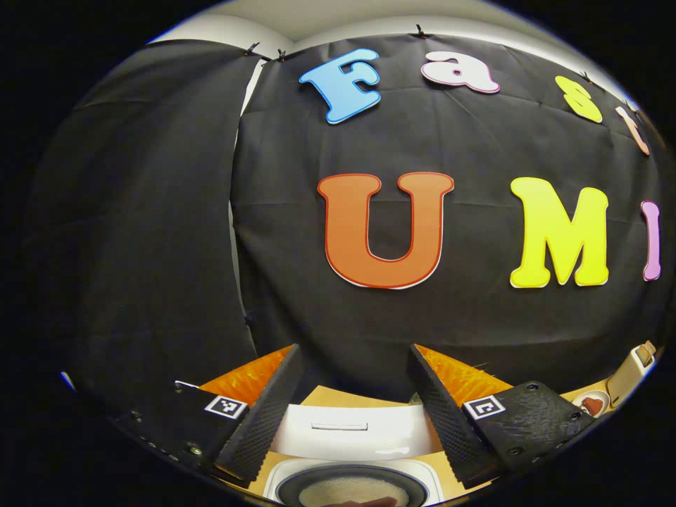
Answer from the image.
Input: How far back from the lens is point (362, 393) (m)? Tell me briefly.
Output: Around 0.513 metres.
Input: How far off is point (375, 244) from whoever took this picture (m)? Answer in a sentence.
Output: Its depth is about 0.485 metres.
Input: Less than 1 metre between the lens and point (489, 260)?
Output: Yes
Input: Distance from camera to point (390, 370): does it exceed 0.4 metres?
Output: Yes
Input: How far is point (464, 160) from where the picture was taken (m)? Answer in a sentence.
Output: It's roughly 0.394 metres from the lens.
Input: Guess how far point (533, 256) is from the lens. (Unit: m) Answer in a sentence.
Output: The depth is 0.349 metres.
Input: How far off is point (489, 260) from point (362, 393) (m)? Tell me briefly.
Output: 0.514 metres
